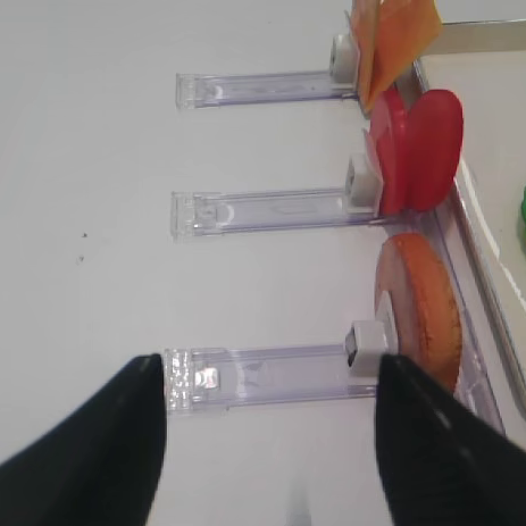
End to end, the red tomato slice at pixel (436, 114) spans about 71mm.
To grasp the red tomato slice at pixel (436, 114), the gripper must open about 29mm.
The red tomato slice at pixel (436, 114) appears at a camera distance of 324mm.
